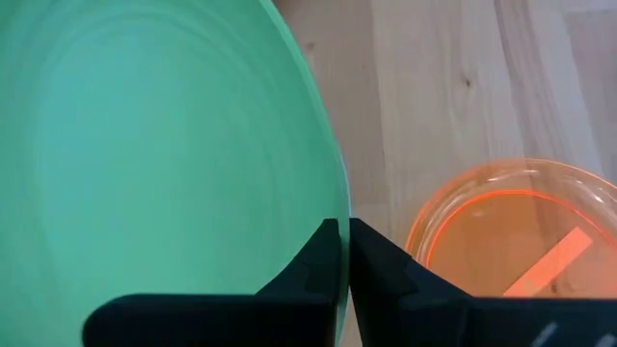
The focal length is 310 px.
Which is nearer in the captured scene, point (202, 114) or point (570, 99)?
point (202, 114)

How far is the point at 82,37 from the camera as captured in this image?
0.428 ft

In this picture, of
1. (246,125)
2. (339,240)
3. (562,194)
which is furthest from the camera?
(562,194)

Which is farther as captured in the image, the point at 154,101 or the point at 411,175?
the point at 411,175

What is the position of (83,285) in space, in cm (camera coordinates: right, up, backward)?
(-11.2, -5.4, -15.1)

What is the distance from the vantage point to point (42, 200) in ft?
0.49

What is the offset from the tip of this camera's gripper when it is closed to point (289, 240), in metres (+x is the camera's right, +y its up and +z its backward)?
(-0.019, -0.006, -0.014)

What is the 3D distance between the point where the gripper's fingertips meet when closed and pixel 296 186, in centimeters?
2.4

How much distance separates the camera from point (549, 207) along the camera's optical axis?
203mm

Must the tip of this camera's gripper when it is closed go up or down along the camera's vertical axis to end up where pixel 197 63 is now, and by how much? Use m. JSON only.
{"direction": "up", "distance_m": 0.063}

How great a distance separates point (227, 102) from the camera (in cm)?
12.2

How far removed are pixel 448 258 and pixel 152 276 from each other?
0.567ft

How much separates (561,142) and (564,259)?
0.08m

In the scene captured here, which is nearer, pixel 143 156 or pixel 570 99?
pixel 143 156

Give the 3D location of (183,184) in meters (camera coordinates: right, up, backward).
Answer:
(-0.055, -0.004, -0.135)

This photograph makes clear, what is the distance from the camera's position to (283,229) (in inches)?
4.90

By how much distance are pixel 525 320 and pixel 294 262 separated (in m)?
0.05

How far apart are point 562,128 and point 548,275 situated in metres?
0.10

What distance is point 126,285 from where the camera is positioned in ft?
0.48

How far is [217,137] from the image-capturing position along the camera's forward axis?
0.13 metres

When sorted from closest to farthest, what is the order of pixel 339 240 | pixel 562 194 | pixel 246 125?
pixel 339 240, pixel 246 125, pixel 562 194

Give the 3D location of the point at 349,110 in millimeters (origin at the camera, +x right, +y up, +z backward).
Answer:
(28, 49, -230)

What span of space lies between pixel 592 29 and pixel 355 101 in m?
0.18

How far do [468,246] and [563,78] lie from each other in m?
0.14

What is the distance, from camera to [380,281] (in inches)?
2.67

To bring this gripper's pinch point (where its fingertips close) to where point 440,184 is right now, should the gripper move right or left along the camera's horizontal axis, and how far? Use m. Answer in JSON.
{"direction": "right", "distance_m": 0.078}

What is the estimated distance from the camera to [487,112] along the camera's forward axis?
22.1cm
